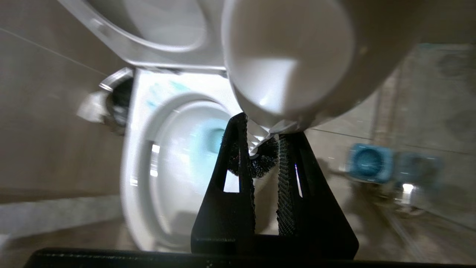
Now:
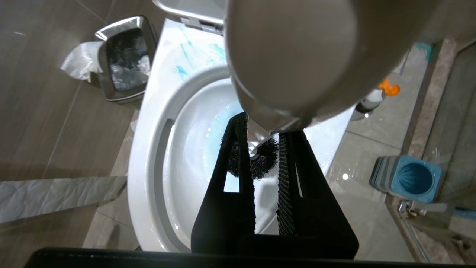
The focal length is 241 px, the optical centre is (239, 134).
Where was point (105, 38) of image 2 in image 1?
[110, 89]
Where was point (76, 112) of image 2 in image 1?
[95, 147]
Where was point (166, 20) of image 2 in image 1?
[139, 70]
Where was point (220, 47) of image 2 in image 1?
[176, 82]
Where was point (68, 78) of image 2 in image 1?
[86, 122]
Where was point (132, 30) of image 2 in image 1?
[128, 80]
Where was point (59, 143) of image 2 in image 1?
[84, 172]
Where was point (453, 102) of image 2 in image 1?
[407, 89]
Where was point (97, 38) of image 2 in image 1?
[102, 89]
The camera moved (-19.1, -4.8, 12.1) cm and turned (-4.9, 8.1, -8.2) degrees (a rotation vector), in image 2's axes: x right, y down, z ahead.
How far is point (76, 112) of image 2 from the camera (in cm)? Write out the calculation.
Match in image 1: (95, 147)
Lens distortion: small
Without the rotation = (95, 147) rotated by (4.9, -8.1, 8.2) degrees = (45, 101)
Shift in x = 45 − 76 = -31 px
Pixels from centre = 45 − 239 = -194 px
Depth = (focal length × move right − pixels from centre × move ahead) ÷ shift = (241 × (-19.1) − (-194) × 12.1) ÷ (-31) = (-4603.1 − (-2347.4)) ÷ (-31) = -2255.7 ÷ (-31) = 72.8 cm
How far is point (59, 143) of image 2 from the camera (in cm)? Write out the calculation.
Match in image 1: (84, 172)
Lens distortion: small
Without the rotation = (84, 172) rotated by (4.9, -8.1, 8.2) degrees = (29, 127)
Shift in x = 29 − 59 = -30 px
Pixels from centre = 29 − 239 = -210 px
Depth = (focal length × move right − pixels from centre × move ahead) ÷ shift = (241 × (-19.1) − (-210) × 12.1) ÷ (-30) = (-4603.1 − (-2541)) ÷ (-30) = -2062.1 ÷ (-30) = 68.7 cm
